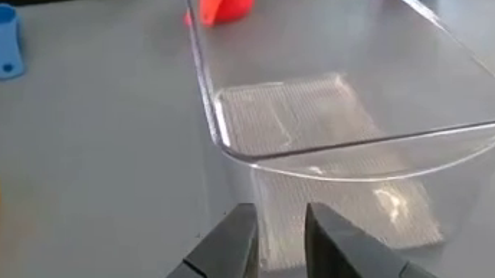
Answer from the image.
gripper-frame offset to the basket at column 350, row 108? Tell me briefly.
It's 7.9cm right, 5.4cm down and 30.5cm forward.
